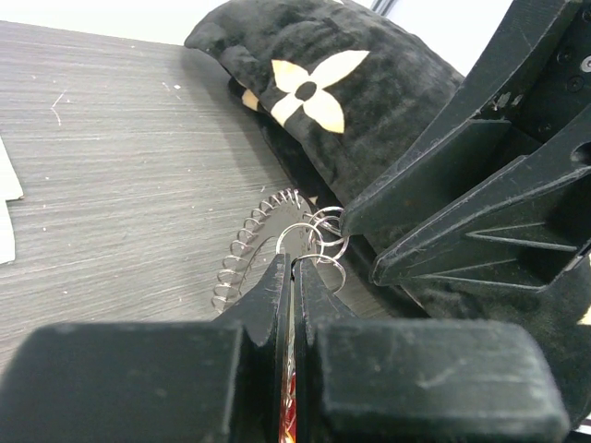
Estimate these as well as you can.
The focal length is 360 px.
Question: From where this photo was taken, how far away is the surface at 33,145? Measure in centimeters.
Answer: Approx. 39.4 centimeters

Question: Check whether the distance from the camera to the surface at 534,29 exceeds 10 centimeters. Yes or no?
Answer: Yes

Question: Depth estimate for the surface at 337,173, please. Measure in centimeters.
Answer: Approx. 42.8 centimeters

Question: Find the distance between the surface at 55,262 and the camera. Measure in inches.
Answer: Approx. 13.3 inches

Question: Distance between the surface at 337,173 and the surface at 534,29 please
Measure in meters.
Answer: Approx. 0.295 meters

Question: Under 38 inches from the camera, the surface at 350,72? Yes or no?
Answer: Yes

